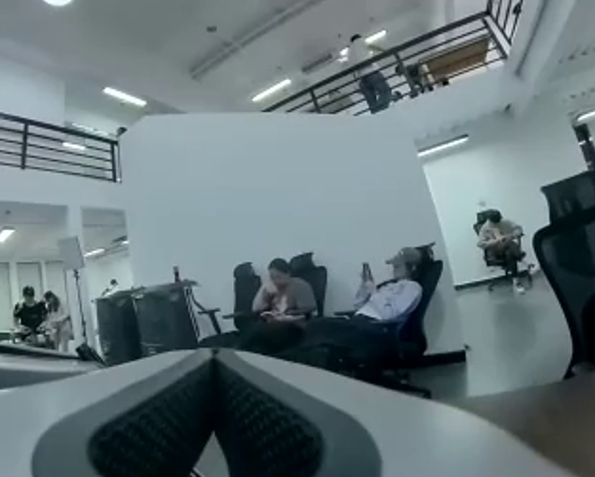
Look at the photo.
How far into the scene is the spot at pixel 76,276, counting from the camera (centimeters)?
285 centimeters

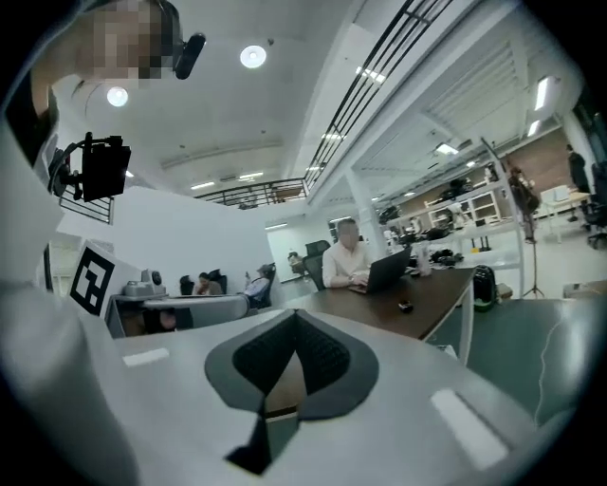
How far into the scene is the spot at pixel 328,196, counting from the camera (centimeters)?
413 centimeters

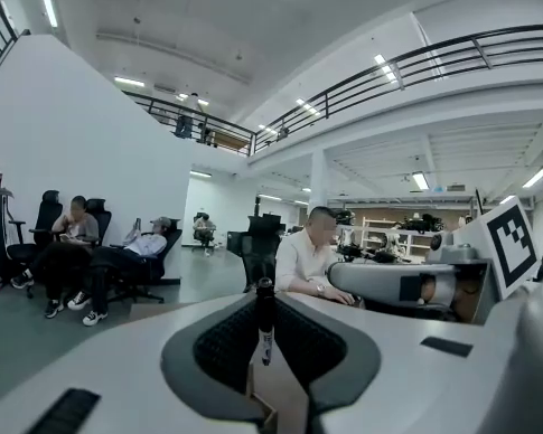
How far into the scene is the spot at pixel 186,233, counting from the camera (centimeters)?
456 centimeters

